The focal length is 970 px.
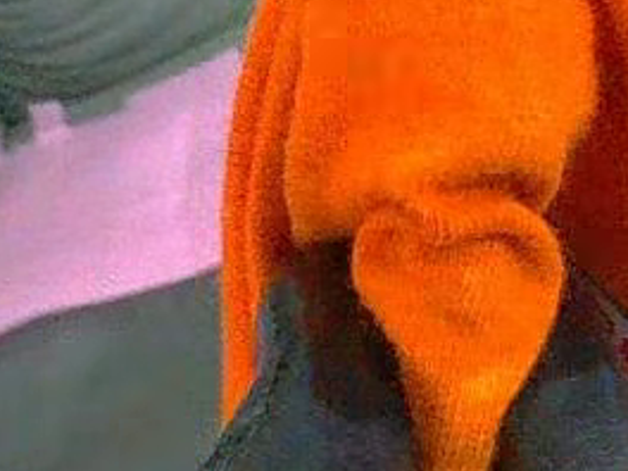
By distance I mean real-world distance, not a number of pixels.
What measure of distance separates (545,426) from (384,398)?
1.1 centimetres

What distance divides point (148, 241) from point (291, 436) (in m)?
0.834

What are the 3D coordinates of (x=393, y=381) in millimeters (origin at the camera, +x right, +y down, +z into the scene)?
(6, 10, 68)

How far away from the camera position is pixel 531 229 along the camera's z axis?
69 mm

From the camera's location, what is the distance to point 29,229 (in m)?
0.958

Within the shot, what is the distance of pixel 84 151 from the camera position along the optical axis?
106.3 centimetres

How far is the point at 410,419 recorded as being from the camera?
0.219 feet

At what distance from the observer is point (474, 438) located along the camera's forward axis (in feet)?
0.217

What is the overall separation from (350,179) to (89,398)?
863mm

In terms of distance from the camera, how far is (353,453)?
0.204ft

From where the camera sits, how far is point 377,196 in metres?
0.072

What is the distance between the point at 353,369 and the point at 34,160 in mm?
1069

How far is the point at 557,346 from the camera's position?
72 millimetres

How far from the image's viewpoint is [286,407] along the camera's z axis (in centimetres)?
6.6

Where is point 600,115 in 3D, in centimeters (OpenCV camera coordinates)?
(2.5, -1.0, 8.2)

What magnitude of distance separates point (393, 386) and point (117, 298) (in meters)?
0.803

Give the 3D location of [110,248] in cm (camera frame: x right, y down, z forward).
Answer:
(-18.5, 1.1, 89.4)

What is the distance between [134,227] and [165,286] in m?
0.088
